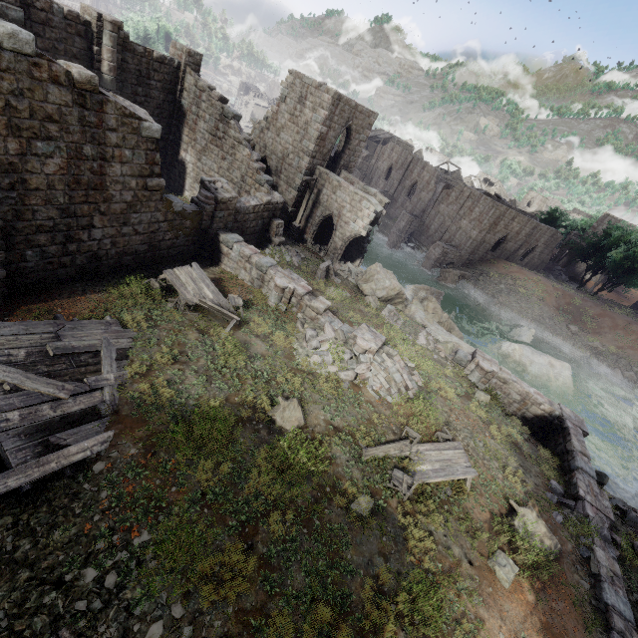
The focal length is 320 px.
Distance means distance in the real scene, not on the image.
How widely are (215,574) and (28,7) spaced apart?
21954 mm

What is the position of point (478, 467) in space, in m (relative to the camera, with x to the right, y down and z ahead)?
(5.67, 5.28, 11.37)

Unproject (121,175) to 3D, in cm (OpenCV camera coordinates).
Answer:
(-685, -495, 1104)

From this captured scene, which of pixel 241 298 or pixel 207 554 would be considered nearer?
pixel 207 554

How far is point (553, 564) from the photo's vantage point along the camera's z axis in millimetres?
8977

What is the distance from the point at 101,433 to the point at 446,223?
4697 centimetres

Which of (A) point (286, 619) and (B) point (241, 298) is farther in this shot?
(B) point (241, 298)

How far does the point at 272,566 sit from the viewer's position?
6852 mm

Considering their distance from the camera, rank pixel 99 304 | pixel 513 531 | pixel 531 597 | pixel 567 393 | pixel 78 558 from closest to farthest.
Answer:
pixel 78 558 < pixel 531 597 < pixel 513 531 < pixel 99 304 < pixel 567 393

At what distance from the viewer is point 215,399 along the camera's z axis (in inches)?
384

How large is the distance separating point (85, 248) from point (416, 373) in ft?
46.8

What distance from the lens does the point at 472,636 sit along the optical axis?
6988 mm

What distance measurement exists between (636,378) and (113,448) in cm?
4336

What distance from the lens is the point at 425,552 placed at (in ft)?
26.8

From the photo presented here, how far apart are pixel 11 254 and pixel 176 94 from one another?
1608 centimetres

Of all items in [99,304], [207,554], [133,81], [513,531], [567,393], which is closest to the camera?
[207,554]

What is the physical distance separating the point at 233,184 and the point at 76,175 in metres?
11.6

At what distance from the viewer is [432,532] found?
873 centimetres

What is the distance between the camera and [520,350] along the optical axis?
1081 inches

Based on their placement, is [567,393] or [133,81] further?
[567,393]

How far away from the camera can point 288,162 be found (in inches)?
922

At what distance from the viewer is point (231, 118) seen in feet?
62.5

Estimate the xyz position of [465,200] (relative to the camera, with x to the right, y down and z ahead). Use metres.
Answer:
(19.61, -15.87, 42.84)
